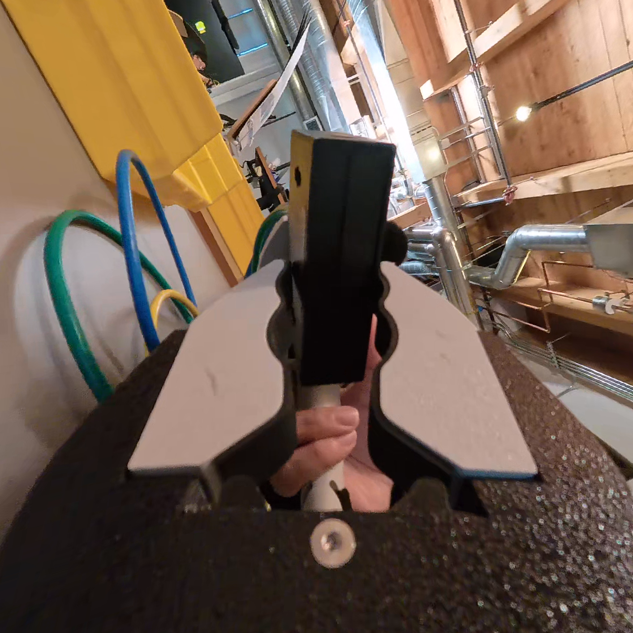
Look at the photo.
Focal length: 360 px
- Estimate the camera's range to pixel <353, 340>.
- approx. 126 mm
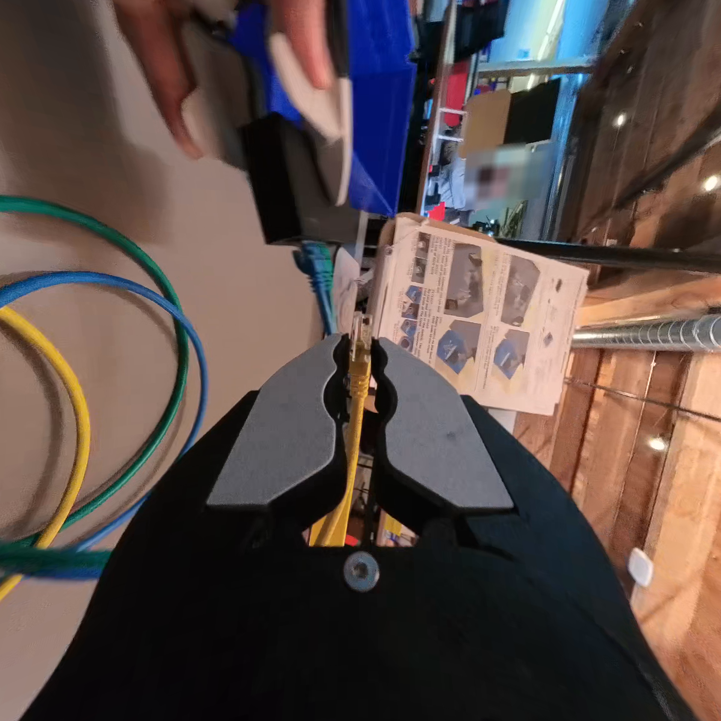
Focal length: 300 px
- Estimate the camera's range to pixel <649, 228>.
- approx. 4205 mm
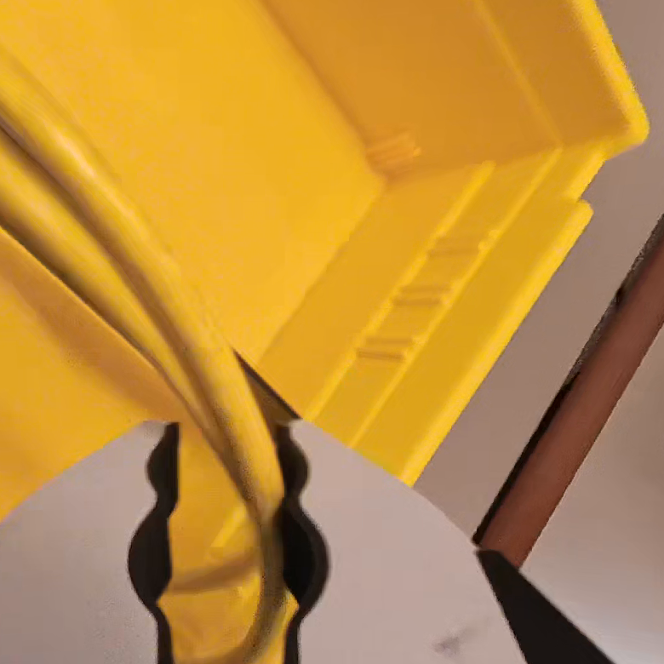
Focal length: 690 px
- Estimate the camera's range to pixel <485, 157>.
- approx. 284 mm
